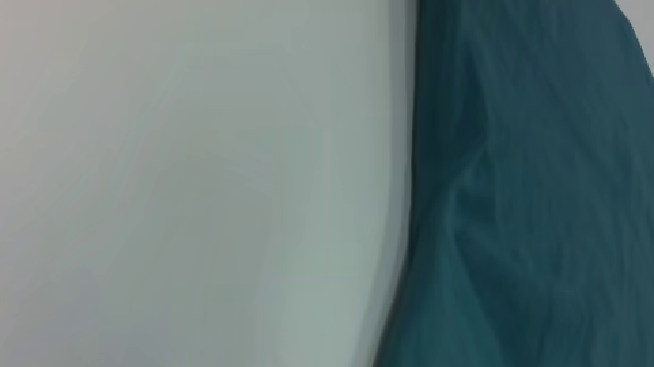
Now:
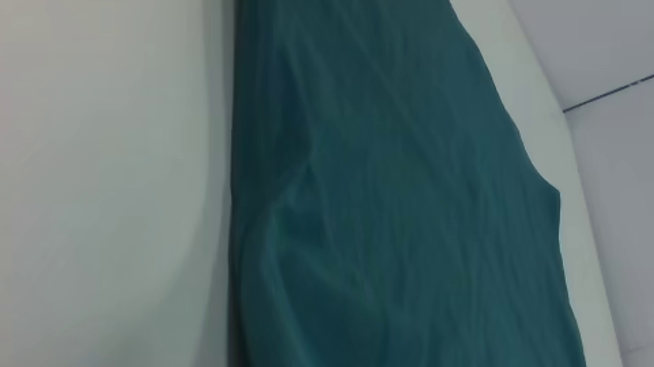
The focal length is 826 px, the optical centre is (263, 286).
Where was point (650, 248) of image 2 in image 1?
out of view
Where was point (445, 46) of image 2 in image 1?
[598, 24]
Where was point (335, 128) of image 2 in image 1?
[498, 111]
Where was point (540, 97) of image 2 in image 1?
out of view
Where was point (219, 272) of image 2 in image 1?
[405, 246]
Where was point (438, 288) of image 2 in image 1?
[591, 264]
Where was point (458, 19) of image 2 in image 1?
out of view
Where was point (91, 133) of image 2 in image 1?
[307, 126]
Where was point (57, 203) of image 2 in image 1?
[285, 186]
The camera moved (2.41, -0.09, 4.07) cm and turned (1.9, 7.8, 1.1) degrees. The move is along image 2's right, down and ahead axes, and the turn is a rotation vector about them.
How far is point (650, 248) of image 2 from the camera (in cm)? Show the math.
Match in image 1: out of view, so can't triangulate
Depth by eye: about 99.6 cm
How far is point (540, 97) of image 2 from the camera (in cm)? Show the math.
Match in image 1: out of view, so can't triangulate
Depth by eye: about 101.7 cm
